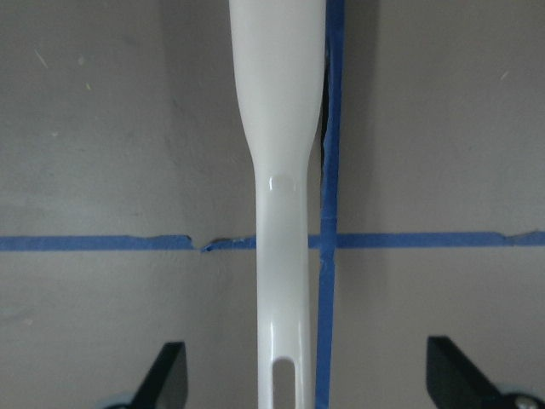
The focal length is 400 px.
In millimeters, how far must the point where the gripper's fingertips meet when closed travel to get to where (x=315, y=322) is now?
101

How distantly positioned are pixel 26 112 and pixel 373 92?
19.2cm

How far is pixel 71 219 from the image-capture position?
0.238 metres

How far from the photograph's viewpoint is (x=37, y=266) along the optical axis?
24.8 cm

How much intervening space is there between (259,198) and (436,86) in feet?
0.386

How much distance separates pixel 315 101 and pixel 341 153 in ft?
0.202

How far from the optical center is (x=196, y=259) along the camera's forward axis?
246mm

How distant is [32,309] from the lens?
25.8 centimetres

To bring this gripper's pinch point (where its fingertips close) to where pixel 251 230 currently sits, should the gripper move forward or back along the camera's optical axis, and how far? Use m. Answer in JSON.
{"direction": "forward", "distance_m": 0.079}

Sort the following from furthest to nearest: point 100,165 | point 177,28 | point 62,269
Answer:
1. point 62,269
2. point 100,165
3. point 177,28

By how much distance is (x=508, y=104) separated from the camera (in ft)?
0.707

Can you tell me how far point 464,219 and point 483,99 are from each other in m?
0.070

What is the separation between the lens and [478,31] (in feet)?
0.670

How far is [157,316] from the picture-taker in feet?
0.847

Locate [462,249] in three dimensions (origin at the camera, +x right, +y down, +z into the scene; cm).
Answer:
(11.6, 2.7, 24.2)

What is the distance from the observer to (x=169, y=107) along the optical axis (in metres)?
0.218

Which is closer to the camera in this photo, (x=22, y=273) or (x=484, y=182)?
(x=484, y=182)

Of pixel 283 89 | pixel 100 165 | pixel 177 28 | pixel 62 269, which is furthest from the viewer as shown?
pixel 62 269

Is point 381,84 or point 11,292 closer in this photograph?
point 381,84

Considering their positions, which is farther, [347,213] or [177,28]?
[347,213]

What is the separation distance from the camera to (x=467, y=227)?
0.238 m

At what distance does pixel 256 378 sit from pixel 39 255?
163mm

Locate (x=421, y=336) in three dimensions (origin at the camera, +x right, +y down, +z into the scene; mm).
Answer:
(98, 86, 261)

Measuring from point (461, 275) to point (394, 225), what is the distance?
0.056 meters

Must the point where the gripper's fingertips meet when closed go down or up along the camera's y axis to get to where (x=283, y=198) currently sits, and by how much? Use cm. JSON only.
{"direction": "up", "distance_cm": 6.1}

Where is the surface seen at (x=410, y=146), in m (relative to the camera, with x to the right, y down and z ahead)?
(0.077, -0.034, 0.223)

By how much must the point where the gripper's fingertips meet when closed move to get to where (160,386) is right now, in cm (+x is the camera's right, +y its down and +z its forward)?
(-4.5, -0.6, -4.6)
